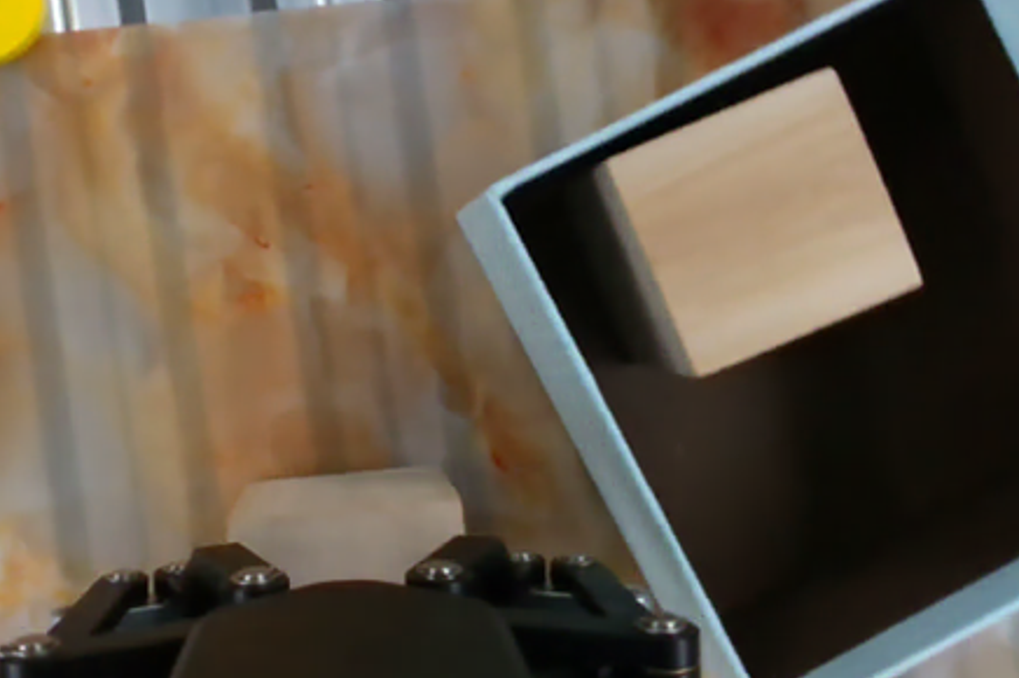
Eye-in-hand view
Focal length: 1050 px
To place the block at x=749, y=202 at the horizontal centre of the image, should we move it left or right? Left
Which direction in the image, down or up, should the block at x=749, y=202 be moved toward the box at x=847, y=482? Down
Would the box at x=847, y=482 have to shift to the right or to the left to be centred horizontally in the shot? Left
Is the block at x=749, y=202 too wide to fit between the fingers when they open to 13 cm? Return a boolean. False
